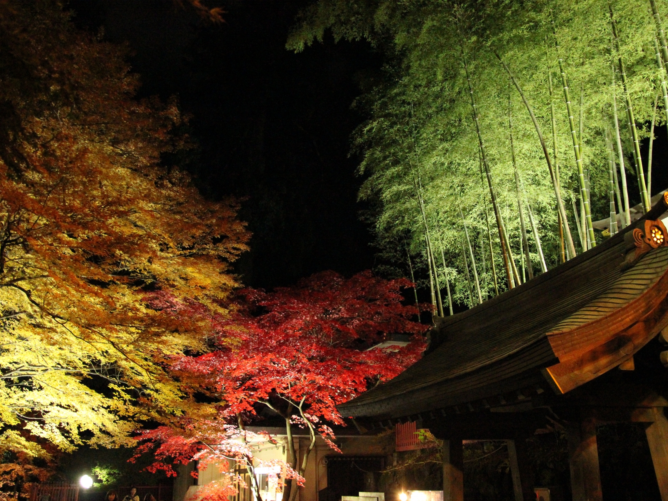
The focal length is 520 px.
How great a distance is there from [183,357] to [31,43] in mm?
5353

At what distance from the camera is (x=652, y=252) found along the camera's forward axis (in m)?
3.05

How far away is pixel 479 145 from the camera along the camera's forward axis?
763 cm

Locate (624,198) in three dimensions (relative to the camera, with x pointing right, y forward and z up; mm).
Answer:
(4166, 7407, 742)

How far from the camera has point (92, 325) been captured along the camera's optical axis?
584 cm

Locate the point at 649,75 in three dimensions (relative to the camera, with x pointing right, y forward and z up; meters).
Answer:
(3.82, 6.26, 2.11)

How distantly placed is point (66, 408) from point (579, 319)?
8127 millimetres

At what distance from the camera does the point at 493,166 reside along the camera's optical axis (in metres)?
8.53

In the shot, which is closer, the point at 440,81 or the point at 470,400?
the point at 470,400

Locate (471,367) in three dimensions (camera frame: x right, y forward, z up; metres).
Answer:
(0.90, 3.40, -0.77)

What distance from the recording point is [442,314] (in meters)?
10.4

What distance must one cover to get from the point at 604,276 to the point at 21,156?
3924 mm

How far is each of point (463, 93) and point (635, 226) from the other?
5.33 m

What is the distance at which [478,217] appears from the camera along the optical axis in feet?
35.0

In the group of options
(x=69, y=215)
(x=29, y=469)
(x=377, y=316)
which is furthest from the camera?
(x=29, y=469)

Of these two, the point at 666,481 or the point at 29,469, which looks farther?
the point at 29,469

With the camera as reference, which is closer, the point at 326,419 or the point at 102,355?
the point at 102,355

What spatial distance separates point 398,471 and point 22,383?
278 inches

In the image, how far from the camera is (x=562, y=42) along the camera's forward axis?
6085 millimetres

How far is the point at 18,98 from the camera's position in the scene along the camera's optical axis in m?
4.14

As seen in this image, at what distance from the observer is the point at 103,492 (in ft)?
45.3

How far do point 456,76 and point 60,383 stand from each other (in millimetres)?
7074

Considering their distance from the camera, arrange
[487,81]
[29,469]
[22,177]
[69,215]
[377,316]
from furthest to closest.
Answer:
1. [29,469]
2. [377,316]
3. [487,81]
4. [69,215]
5. [22,177]
